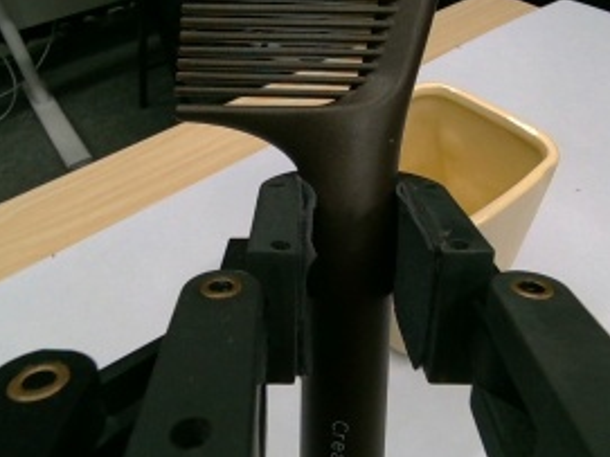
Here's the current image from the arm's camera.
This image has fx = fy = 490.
Give the depth of the cup at [480, 165] relative to the camera. Answer in m.
Looks like 0.253 m.

Let me know the depth of the comb at [350, 156]. Answer in m.
About 0.097 m from the camera.

quick check: the spot at [343, 136] or the spot at [16, 257] closer to cam?
The closer one is the spot at [343, 136].

